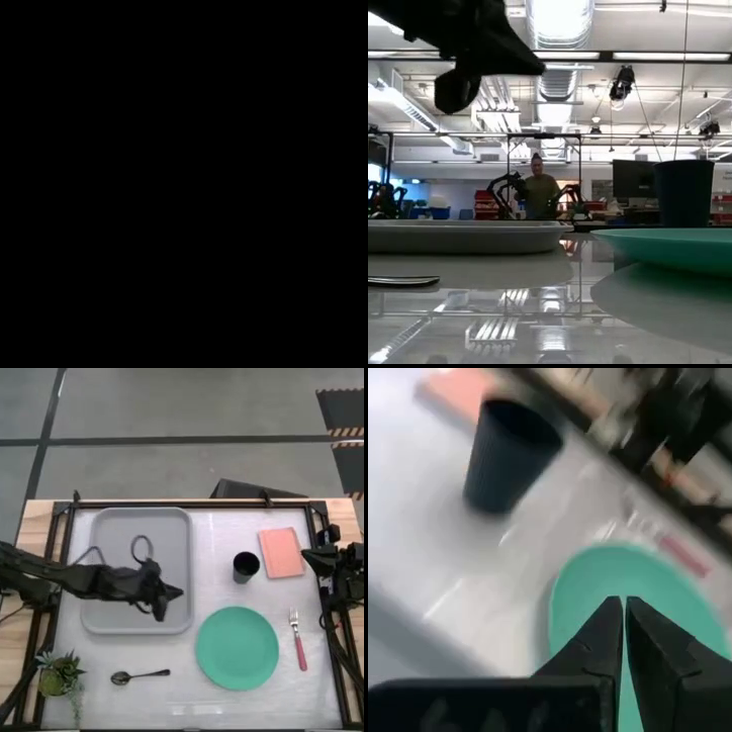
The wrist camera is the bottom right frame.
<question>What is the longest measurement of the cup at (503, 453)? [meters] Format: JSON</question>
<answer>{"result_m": 0.110}</answer>
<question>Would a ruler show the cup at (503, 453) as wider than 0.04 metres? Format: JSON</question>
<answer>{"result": true}</answer>
